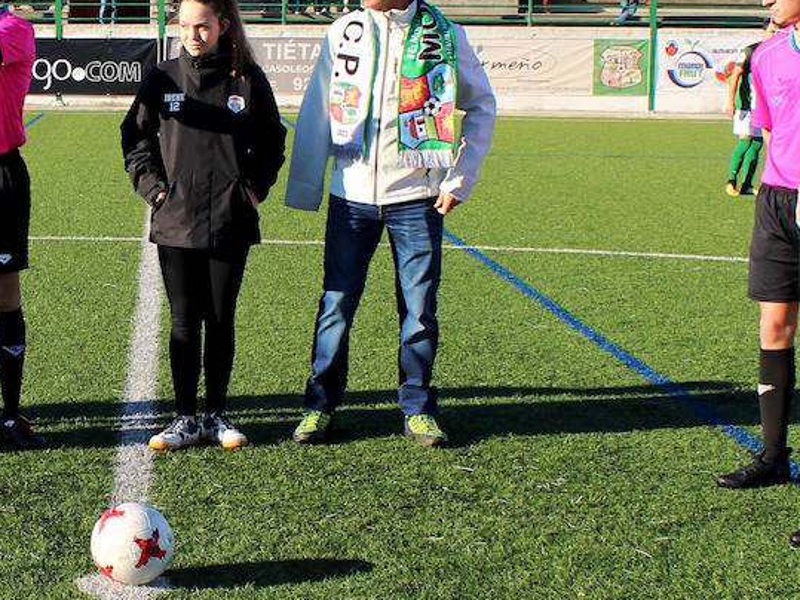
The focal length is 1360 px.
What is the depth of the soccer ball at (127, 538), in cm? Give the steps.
Endpoints: (89, 544), (174, 544)
True span ≈ 23.8 cm
Span in pixels = 174 - 89 = 85 px
Depth = focal length × true span / span in pixels = 1360 × 23.8 / 85 = 380.8 cm
